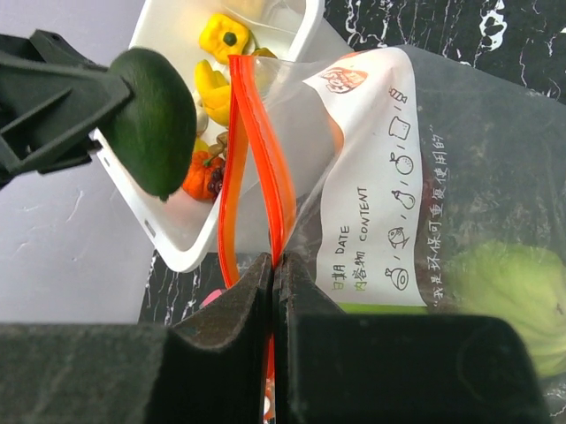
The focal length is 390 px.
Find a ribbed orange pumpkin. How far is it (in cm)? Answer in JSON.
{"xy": [206, 163], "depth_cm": 56.8}
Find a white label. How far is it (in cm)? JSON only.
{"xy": [365, 87], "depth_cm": 17.1}
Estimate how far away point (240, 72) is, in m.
0.157
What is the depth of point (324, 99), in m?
0.168
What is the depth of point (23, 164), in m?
0.221
